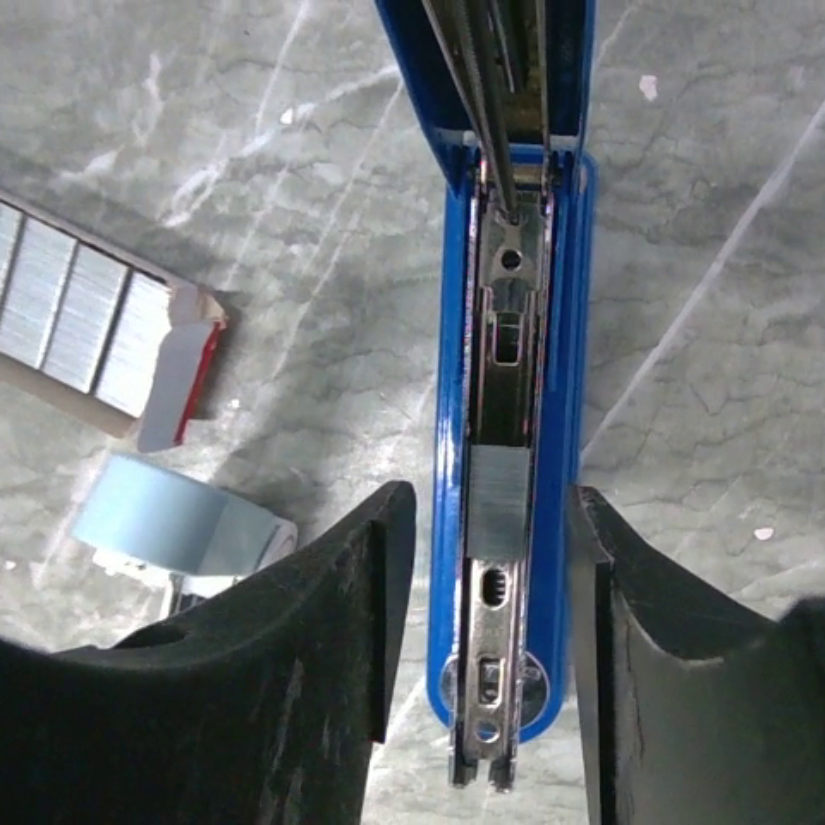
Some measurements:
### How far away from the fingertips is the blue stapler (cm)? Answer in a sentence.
Distance from the claw tips to the blue stapler is estimated at 8.2 cm.

